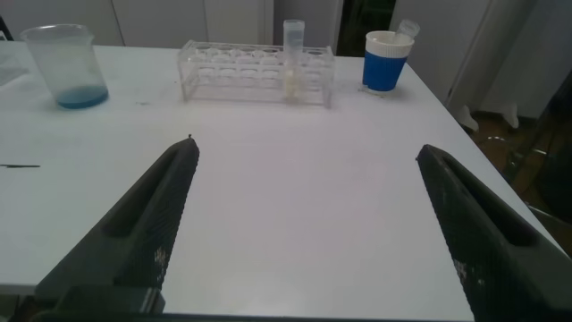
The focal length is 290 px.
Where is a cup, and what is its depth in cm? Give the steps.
Pixel: (386, 54)
Edges: (368, 91), (392, 32)
Size in the image = sqrt((392 - 368)**2 + (91 - 32)**2) = 64 px
Actual size ~ 10.7 cm
Depth = focal length * actual size / size in the image = 290 * 10.7 / 64 = 48.5 cm
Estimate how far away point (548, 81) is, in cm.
162.2
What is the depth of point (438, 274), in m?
0.247
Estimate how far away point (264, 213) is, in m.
0.292
